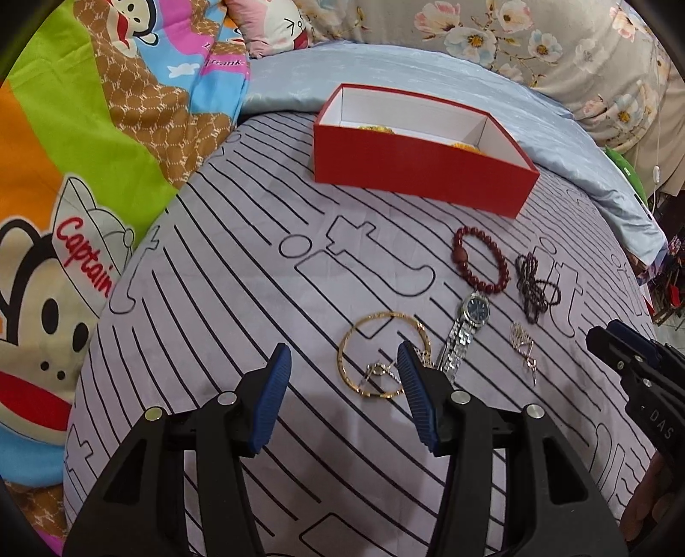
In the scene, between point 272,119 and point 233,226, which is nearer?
point 233,226

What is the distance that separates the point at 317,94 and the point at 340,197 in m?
0.24

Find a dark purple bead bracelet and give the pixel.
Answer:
(533, 279)

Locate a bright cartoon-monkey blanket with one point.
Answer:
[64, 171]

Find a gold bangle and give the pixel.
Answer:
[377,316]

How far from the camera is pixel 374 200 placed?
24.4cm

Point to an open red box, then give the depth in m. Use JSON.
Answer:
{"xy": [420, 171], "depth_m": 0.227}

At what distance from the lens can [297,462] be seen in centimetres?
12.1

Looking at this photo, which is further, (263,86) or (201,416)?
(263,86)

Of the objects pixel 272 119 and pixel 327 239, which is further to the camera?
pixel 272 119

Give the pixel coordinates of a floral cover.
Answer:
(534, 38)

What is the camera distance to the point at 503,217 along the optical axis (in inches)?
9.77

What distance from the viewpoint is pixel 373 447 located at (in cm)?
12.9

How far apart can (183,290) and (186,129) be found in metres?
0.31

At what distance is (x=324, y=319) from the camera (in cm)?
17.2

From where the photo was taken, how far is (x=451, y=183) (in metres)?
0.23

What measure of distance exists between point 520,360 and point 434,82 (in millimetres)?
631

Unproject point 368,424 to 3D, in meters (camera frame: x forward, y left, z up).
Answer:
(0.137, -0.015, -0.085)

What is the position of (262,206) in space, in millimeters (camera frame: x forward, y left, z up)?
(230, 75, 67)

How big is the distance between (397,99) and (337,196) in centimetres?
21.4

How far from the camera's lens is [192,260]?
19.1 centimetres

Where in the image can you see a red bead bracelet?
[458, 239]

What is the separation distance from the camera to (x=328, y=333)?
16.7 centimetres
